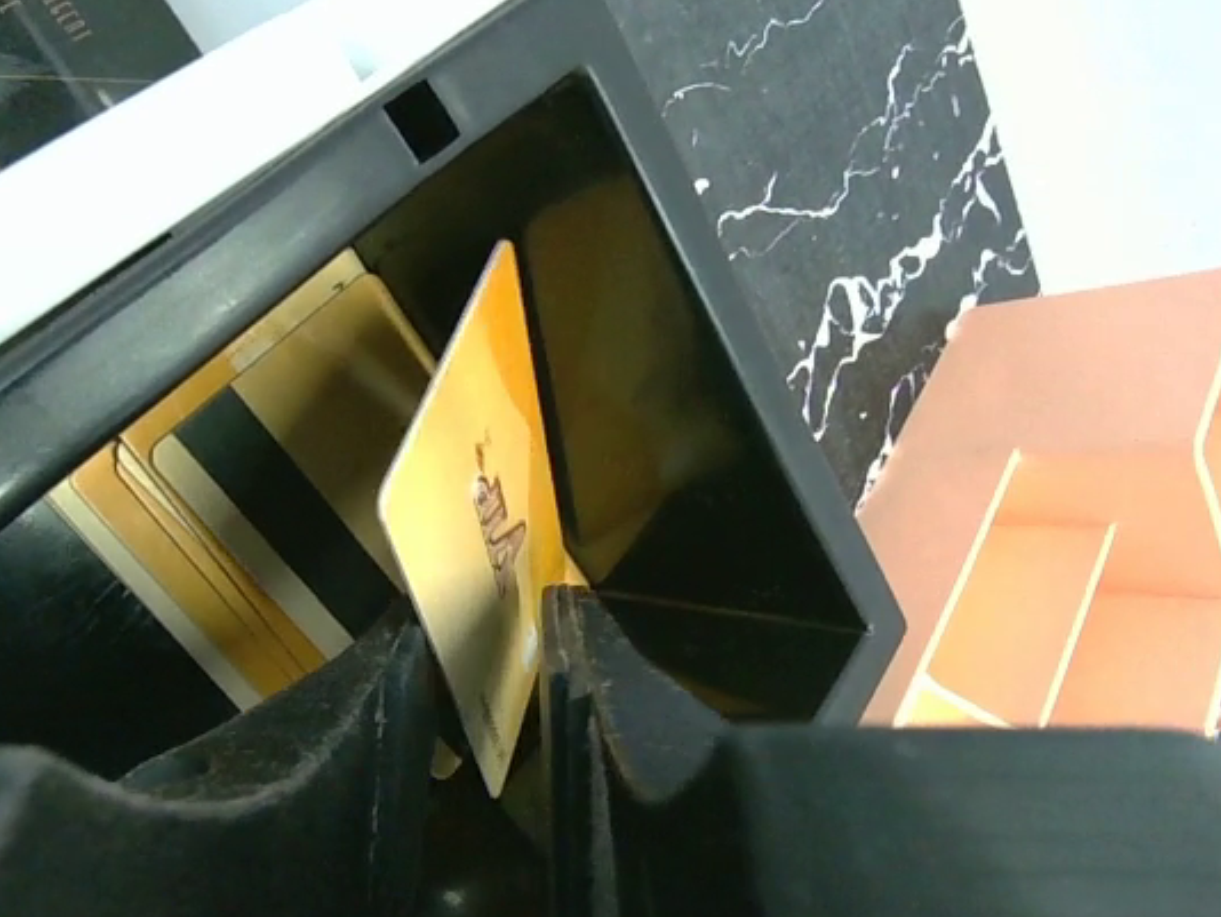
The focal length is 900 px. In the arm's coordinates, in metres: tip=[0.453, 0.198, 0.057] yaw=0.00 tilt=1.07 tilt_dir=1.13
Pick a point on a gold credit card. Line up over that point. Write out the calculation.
Gold credit card: pixel (469, 506)
Where the gripper would land: (490, 599)
Error right in the image ~ -0.016 m
Error up in the image ~ 0.014 m
Image right, in the arm's axes = (cos(yaw), sin(yaw)) = (cos(0.00), sin(0.00)) = (1.000, 0.000)
Image up, in the arm's axes = (-sin(yaw), cos(yaw)) = (0.000, 1.000)
Move = error right * image right + error up * image up = -0.016 * (1.000, 0.000) + 0.014 * (0.000, 1.000) = (-0.016, 0.014) m
Target = tip + move = (0.453, 0.198) + (-0.016, 0.014) = (0.437, 0.212) m
Distance to move = sqrt((-0.016)**2 + 0.014**2) = 0.021 m
Lined up before moving (within 0.02 m)? 0.021 >= 0.02, so no
